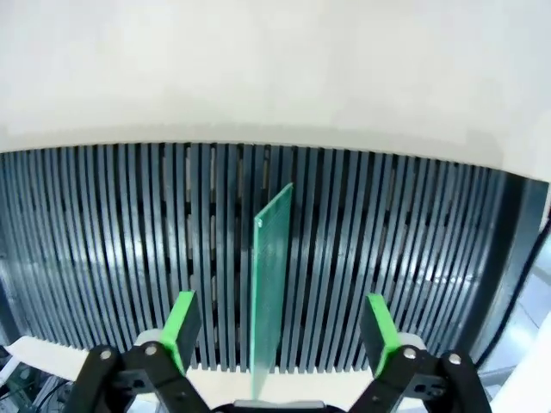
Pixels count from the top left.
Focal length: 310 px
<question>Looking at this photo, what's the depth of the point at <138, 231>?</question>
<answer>18.9 cm</answer>
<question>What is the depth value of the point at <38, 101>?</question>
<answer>17.7 cm</answer>
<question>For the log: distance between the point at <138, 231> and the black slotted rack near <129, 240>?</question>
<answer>1.1 cm</answer>
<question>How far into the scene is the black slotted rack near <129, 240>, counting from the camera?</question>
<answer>19.2 cm</answer>
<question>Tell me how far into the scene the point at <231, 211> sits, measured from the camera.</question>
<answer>18.6 cm</answer>
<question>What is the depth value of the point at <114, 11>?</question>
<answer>16.2 cm</answer>
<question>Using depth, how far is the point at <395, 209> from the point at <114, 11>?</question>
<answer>23.8 cm</answer>
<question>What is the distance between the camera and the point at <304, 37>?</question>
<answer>17.6 cm</answer>
